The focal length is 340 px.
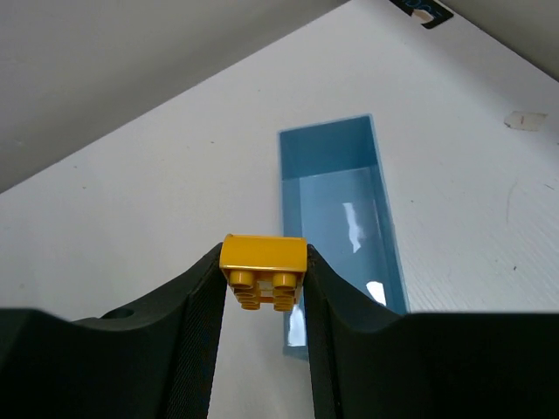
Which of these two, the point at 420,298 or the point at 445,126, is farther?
the point at 445,126

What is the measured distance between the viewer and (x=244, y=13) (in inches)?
17.49

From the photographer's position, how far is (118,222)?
36.8 centimetres

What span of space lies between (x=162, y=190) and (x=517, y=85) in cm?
36.7

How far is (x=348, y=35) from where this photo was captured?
408mm

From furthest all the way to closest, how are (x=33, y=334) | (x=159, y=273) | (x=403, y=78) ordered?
1. (x=403, y=78)
2. (x=159, y=273)
3. (x=33, y=334)

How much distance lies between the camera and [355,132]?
0.886 ft

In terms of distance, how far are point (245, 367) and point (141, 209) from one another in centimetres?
20.2

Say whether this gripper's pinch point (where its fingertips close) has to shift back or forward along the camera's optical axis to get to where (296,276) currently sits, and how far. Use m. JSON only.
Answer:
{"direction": "back", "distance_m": 0.024}

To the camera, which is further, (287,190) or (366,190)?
(366,190)

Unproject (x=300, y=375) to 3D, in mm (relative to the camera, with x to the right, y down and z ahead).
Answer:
(15, 120, 254)

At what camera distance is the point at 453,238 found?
0.889 ft

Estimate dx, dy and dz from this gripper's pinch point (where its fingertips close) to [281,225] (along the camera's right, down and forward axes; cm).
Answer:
(0.8, -0.6, 16.6)

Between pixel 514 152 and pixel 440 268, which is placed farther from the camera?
pixel 514 152

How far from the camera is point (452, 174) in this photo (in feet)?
0.97

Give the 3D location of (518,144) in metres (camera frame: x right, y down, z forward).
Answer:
(0.206, -0.061, 0.292)

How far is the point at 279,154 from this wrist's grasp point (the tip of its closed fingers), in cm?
12.8

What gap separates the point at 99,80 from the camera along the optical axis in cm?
43.5

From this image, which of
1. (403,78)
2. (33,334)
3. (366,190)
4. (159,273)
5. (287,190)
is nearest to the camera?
(33,334)

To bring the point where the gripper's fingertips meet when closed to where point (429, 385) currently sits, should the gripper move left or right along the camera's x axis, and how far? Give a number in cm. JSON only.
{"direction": "right", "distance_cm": 2.0}

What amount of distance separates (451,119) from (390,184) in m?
0.09

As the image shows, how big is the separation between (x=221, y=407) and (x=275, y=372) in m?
0.05

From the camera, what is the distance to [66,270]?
1.169 ft

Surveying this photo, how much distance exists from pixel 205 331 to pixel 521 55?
40.9 centimetres

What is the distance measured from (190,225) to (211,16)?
0.28 metres

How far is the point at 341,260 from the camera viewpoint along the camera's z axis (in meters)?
0.28

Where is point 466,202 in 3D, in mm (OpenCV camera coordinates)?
(155, -10, 281)
